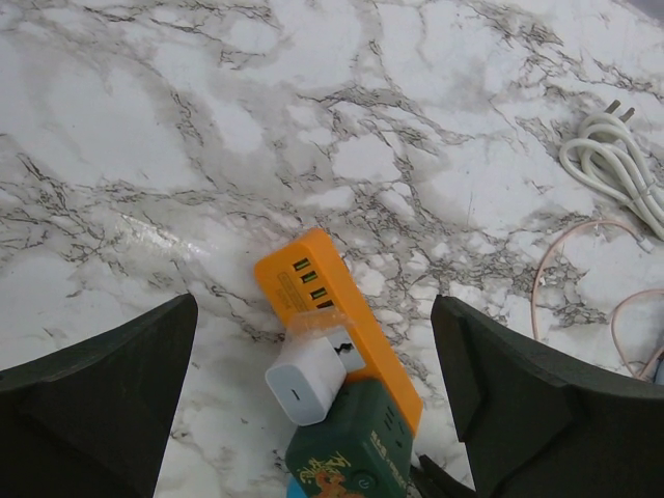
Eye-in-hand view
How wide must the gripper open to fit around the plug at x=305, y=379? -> 4.4 cm.
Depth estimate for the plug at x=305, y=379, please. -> 21.9 cm.
